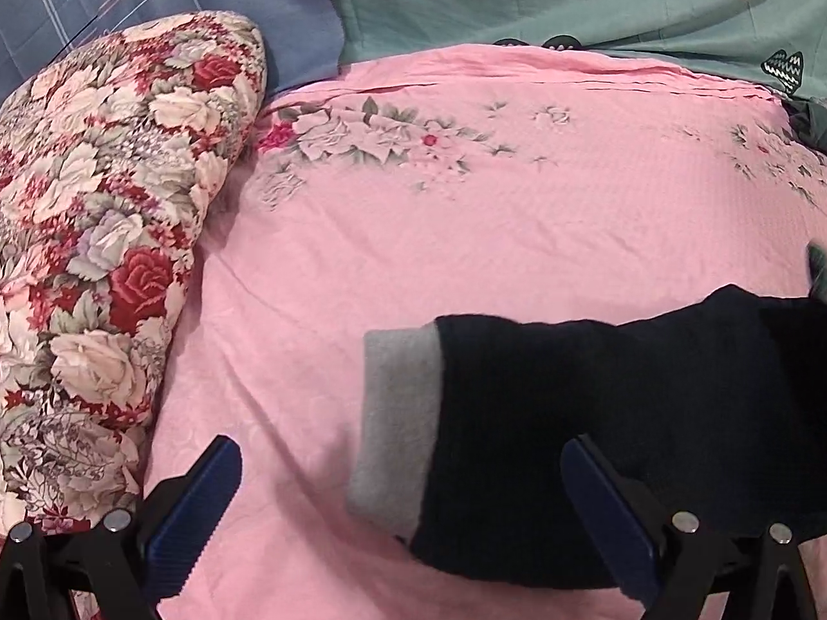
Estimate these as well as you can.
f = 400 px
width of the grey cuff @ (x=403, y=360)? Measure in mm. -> 34 millimetres.
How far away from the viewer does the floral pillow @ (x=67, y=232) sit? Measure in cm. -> 21.8 centimetres.
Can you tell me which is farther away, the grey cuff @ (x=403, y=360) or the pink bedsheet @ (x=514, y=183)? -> The pink bedsheet.
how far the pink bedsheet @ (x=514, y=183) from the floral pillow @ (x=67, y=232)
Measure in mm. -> 376 millimetres.
